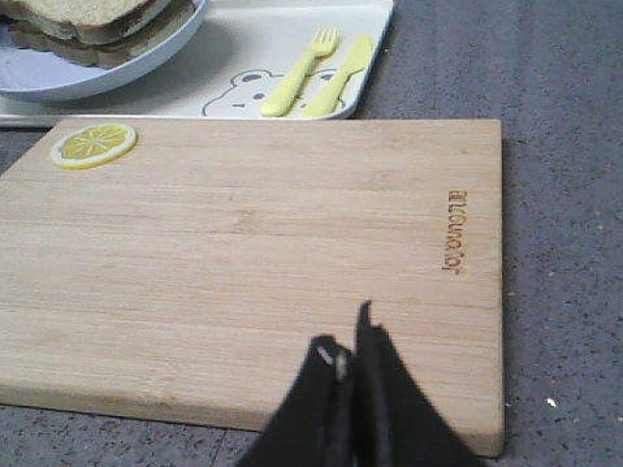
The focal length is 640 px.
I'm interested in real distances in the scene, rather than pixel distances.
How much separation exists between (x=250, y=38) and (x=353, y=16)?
0.11 metres

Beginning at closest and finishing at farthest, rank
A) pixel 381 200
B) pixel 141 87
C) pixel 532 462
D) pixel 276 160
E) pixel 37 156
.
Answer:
1. pixel 532 462
2. pixel 381 200
3. pixel 276 160
4. pixel 37 156
5. pixel 141 87

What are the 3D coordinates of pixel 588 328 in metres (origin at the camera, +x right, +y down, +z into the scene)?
(0.129, 0.044, 0.296)

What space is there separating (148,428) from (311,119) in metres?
0.25

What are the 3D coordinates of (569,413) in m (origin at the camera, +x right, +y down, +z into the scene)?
(0.106, 0.074, 0.264)

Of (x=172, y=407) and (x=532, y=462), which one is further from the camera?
(x=172, y=407)

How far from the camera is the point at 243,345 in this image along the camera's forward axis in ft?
0.97

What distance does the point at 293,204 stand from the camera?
0.38m

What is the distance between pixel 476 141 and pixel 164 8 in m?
0.29

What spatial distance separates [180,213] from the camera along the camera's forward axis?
0.38m

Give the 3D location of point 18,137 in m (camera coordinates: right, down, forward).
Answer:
(-0.233, -0.077, 0.524)

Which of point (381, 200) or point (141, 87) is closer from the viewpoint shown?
point (381, 200)

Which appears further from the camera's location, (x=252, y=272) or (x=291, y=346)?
(x=252, y=272)

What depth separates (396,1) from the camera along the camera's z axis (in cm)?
67.3

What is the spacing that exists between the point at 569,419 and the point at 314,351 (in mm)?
196

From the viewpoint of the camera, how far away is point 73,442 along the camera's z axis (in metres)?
0.29

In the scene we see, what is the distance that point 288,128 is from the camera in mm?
448

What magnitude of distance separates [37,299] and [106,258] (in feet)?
0.13

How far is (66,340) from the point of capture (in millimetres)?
314

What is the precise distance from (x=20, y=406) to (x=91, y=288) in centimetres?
6.4

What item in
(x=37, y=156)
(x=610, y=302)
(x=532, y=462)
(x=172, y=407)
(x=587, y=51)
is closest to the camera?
(x=532, y=462)

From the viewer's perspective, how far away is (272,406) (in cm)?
26.8

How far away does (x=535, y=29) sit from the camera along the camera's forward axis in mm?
576
